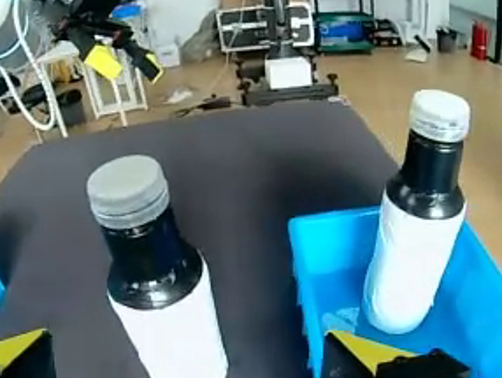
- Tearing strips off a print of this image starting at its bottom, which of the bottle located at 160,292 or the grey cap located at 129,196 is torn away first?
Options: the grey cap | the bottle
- the bottle
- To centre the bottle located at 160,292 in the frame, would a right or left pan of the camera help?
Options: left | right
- left
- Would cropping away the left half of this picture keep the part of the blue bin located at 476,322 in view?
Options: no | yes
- yes
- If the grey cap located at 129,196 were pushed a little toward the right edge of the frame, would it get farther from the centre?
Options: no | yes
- no
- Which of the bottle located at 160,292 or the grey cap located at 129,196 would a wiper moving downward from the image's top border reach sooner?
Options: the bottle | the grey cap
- the grey cap
